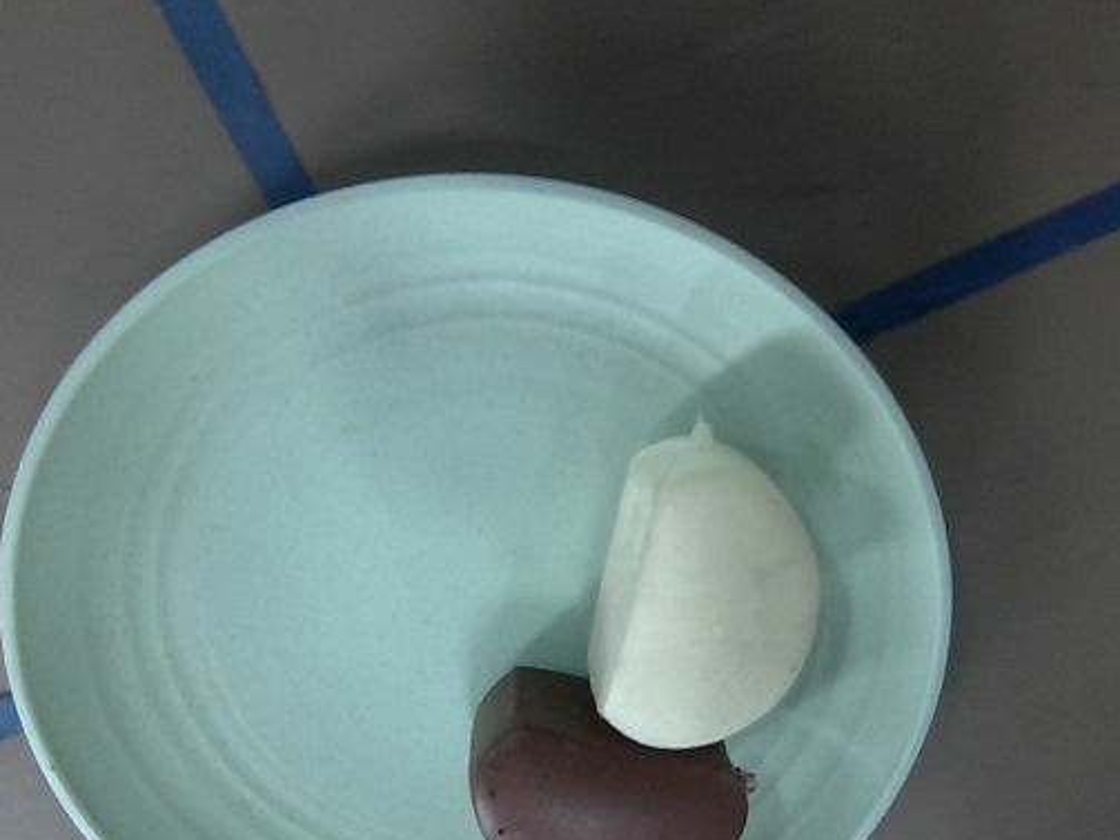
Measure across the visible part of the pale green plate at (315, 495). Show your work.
True size ≈ 19.6 cm
Edges: (12, 503), (939, 683)
Size in pixels = √((939 − 12)² + (683 − 503)²) = 944 px
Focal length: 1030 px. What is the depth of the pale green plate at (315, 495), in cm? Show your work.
Distance from the camera = focal length × true size / size in pixels = 1030 × 19.6 / 944 = 21.4 cm
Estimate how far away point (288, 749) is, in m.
0.247
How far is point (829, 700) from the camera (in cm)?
25.5
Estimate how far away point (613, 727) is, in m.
0.228
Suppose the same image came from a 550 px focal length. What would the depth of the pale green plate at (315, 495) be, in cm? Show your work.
Distance from the camera = focal length × true size / size in pixels = 550 × 19.6 / 944 = 11.4 cm
